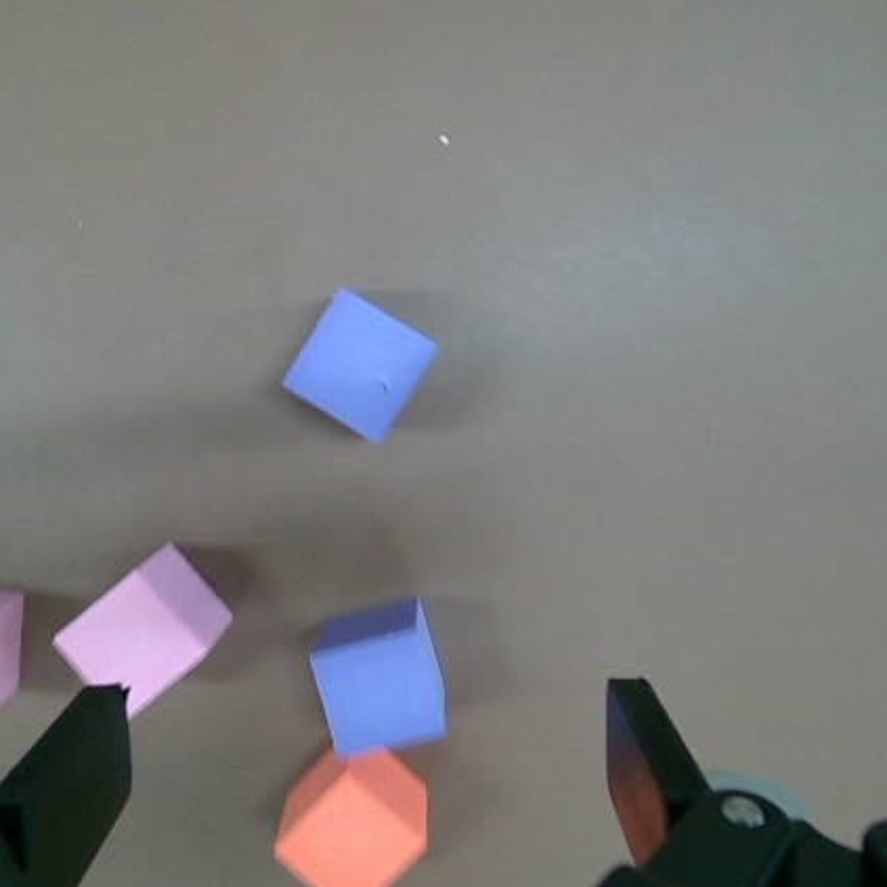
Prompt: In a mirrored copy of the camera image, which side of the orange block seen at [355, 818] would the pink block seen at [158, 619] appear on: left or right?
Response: Right.

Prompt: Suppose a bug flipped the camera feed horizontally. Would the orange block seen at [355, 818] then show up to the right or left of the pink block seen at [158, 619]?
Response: Left.

